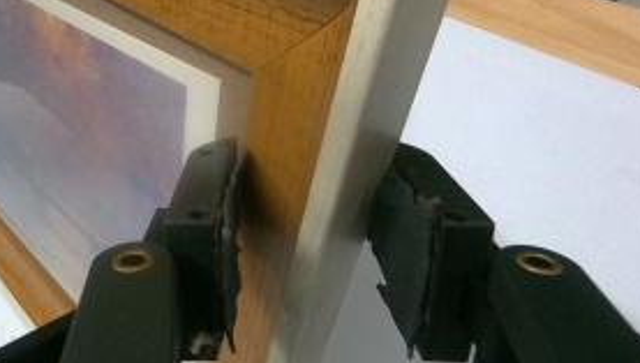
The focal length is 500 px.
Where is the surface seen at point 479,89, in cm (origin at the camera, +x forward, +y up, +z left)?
(31.3, 5.6, -9.4)

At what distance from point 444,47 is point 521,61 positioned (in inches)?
1.82

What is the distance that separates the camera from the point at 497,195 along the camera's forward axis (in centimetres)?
26.8

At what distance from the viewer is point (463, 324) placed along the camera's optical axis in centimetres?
8.1

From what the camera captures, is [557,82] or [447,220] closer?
[447,220]

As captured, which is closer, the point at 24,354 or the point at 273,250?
the point at 24,354

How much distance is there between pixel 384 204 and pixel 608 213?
0.679ft

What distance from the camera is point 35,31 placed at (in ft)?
0.512

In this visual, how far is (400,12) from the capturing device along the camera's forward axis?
0.071m

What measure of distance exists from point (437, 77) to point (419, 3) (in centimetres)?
25.7

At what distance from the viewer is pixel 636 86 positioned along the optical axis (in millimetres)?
334

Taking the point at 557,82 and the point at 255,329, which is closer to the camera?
the point at 255,329

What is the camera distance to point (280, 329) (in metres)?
0.097

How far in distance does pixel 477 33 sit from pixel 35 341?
0.337 metres

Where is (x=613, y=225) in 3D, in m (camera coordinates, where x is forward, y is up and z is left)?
(0.255, -0.020, -0.136)

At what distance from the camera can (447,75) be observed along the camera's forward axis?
322 millimetres

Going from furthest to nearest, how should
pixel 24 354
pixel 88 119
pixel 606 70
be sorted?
pixel 606 70 > pixel 88 119 > pixel 24 354

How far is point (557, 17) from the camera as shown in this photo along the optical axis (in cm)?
37.8

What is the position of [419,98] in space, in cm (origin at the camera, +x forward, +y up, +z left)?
(31.2, 5.1, -5.9)

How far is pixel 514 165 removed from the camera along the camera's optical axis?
0.914 ft

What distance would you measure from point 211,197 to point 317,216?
1.9cm

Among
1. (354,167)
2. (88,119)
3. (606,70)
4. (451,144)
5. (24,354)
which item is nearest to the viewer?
(24,354)
